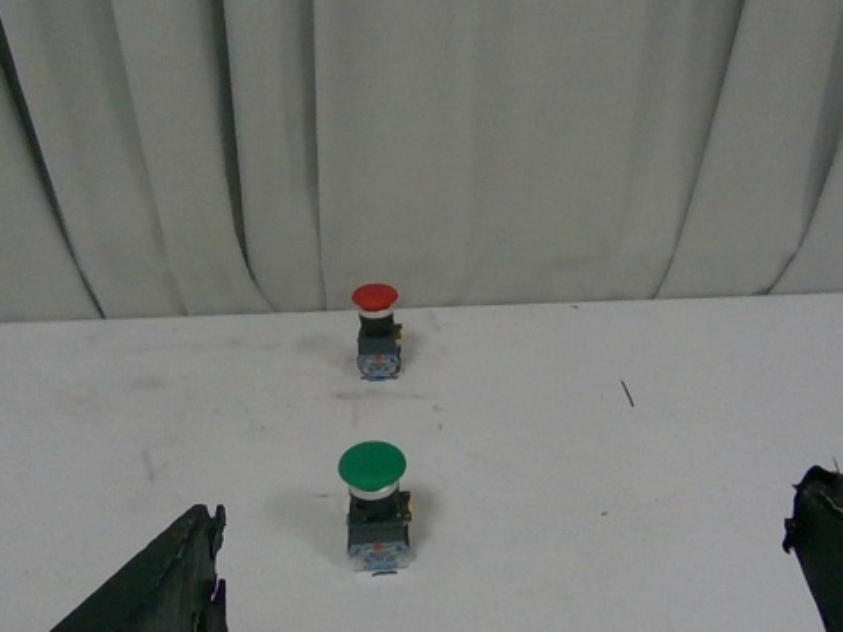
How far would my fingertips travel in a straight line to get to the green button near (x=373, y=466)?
~299 millimeters
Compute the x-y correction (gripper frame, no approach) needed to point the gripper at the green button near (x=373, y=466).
35 millimeters to the left, 184 millimeters down
